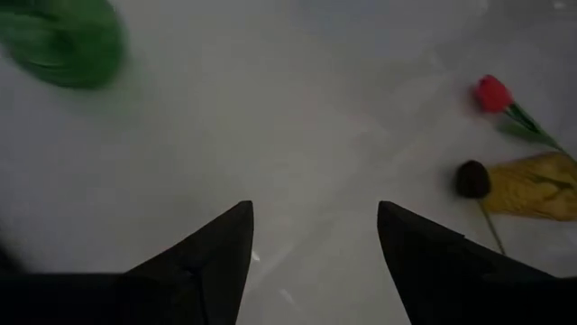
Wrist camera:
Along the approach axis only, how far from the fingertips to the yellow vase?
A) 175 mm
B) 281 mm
A

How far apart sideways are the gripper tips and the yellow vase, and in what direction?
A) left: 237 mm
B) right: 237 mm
B

